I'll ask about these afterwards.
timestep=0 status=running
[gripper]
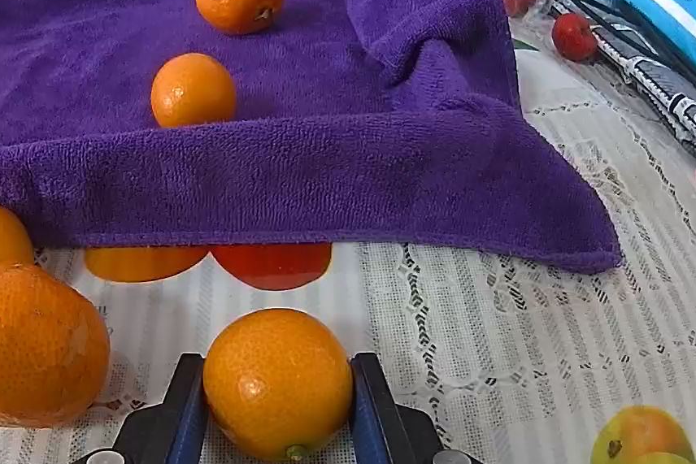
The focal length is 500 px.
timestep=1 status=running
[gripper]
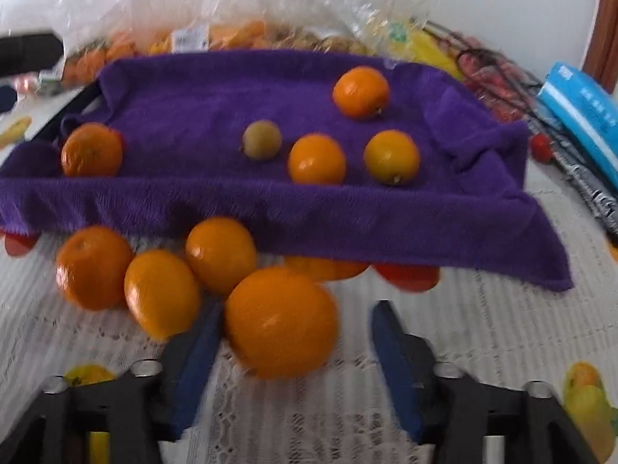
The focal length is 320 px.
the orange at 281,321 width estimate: 4.0 cm
